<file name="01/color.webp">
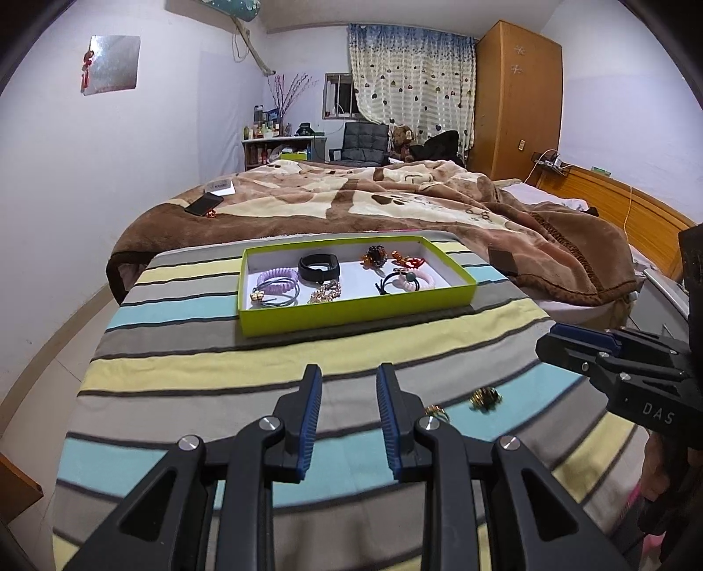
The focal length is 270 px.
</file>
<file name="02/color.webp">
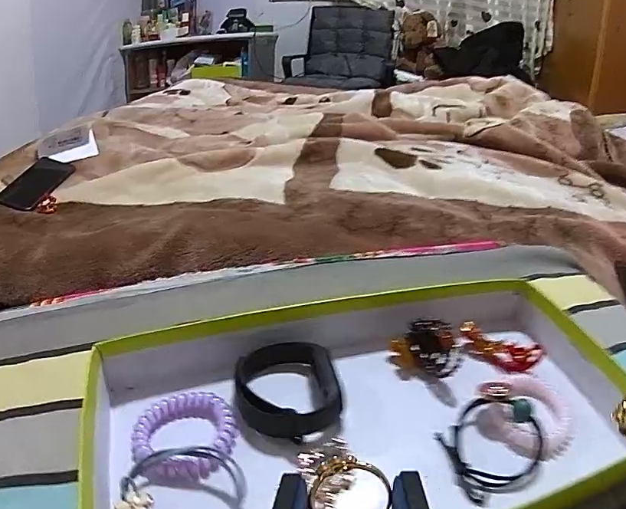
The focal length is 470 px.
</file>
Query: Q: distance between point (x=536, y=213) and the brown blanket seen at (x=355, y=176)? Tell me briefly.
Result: My estimate is 29.4 cm.
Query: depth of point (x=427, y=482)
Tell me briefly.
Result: I'd say 19.1 cm.
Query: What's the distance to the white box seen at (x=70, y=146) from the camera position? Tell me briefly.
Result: The depth is 81.8 cm.
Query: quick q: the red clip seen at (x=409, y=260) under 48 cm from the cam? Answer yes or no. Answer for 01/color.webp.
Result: Yes.
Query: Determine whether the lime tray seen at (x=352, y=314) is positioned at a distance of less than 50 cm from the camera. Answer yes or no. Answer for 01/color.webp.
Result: Yes.
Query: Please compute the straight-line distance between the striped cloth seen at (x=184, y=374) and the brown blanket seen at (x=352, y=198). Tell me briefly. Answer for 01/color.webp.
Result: Estimated: 85.3 cm.
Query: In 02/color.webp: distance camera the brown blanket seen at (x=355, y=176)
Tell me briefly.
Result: Approximately 77.1 cm.
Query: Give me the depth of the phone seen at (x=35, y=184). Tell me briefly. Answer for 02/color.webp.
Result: Its depth is about 69.9 cm.
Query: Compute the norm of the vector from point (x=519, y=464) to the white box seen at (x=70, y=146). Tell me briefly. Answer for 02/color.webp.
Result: Just about 90.4 cm.
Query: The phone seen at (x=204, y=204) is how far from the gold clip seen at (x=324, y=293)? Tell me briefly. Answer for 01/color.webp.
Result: I get 72.6 cm.
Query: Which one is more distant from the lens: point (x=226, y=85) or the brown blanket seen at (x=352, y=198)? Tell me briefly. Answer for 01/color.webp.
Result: Point (x=226, y=85) is further away.
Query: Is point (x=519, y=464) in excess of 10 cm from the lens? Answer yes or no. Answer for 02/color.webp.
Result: Yes.
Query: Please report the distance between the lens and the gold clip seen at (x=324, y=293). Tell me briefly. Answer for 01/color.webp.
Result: It's 32.4 cm away.
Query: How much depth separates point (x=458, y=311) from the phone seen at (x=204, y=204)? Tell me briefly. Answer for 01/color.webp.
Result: Roughly 47.3 cm farther from the camera.
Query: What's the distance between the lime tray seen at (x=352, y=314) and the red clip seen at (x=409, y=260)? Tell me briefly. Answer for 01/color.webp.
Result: Around 15.8 cm, point to point.
